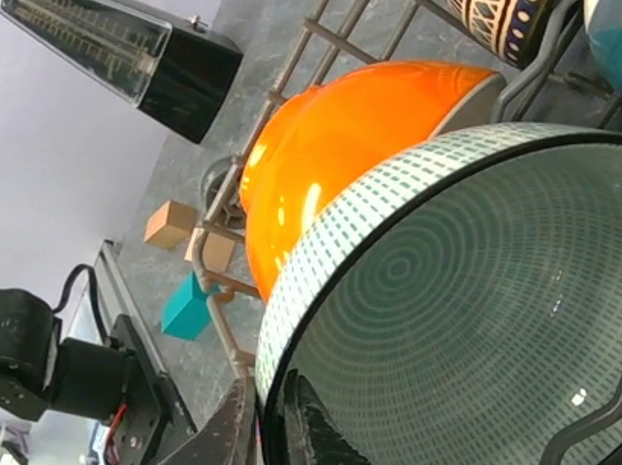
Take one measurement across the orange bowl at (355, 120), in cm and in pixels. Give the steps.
Physical span ≈ 8.2 cm
Edges: (247, 224), (448, 62)
Span in pixels = √((448 - 247)² + (224 - 62)²) = 258 px
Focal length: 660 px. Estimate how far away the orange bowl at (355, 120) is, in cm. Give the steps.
Depth = focal length × physical span / span in pixels = 660 × 8.2 / 258 = 21.0 cm
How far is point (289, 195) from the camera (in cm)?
20.4
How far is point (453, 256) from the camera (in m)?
0.166
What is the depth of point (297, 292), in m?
0.124
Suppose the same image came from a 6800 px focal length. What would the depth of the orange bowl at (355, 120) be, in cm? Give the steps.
Depth = focal length × physical span / span in pixels = 6800 × 8.2 / 258 = 216.1 cm
